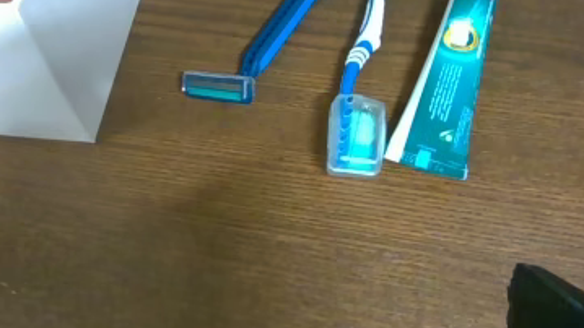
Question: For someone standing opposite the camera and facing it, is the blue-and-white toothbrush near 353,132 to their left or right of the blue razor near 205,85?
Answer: left

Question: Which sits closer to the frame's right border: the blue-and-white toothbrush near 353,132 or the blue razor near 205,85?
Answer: the blue-and-white toothbrush

